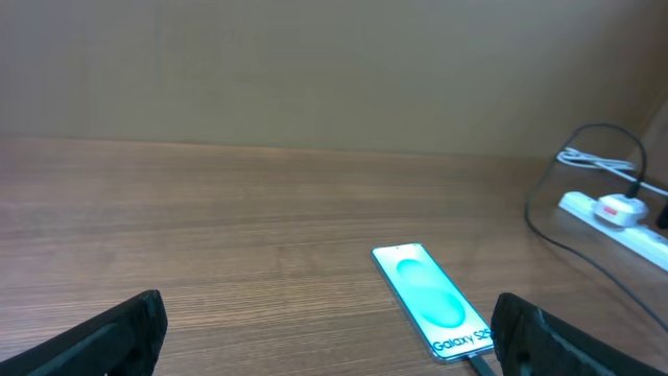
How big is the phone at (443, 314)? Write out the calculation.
Physical size ~ 14.0 cm
Edges: (400, 246), (470, 356)
Apparent size = sqrt((470 - 400)**2 + (356 - 246)**2) = 130 px
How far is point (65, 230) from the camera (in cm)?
35.1
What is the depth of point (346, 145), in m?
0.661
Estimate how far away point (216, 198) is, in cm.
44.6
